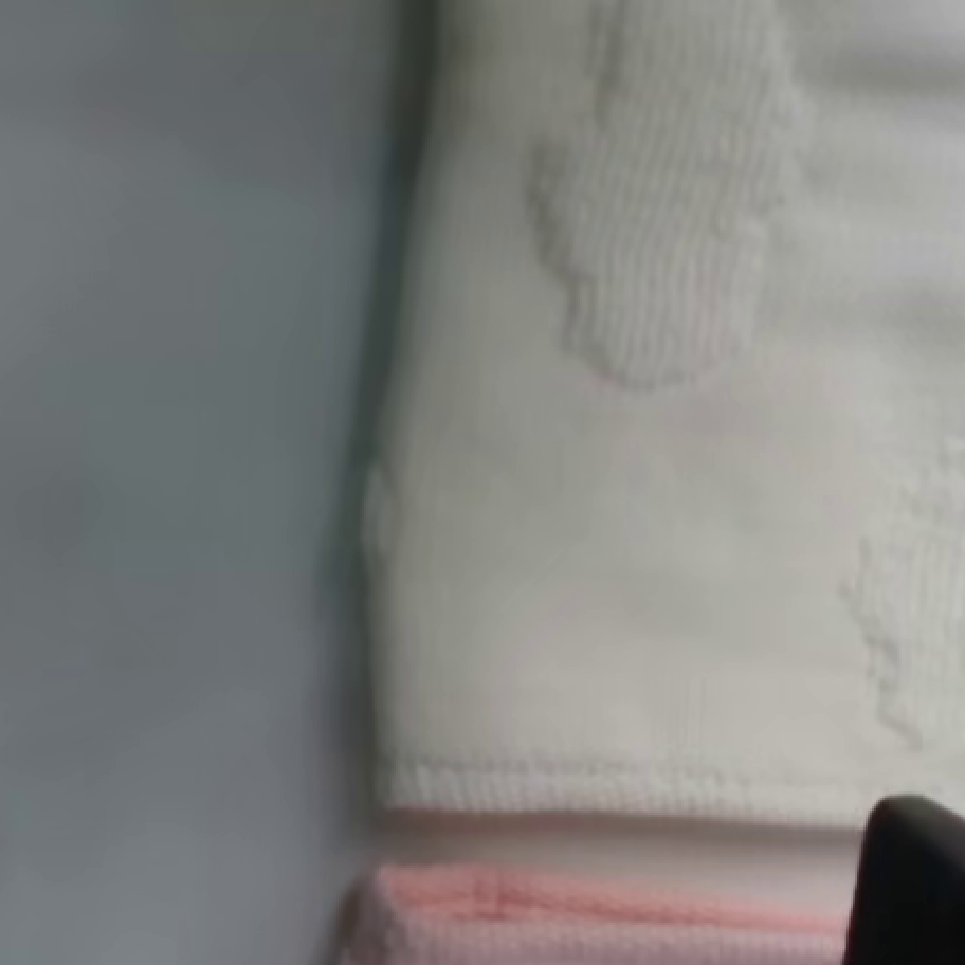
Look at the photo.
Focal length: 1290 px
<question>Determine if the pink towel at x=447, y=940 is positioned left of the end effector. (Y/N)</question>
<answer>N</answer>
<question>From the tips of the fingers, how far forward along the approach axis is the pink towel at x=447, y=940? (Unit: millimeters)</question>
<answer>26 millimeters</answer>
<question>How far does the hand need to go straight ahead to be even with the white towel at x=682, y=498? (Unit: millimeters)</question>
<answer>49 millimeters</answer>
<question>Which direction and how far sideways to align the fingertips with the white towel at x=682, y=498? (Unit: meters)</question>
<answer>right: 0.044 meters</answer>
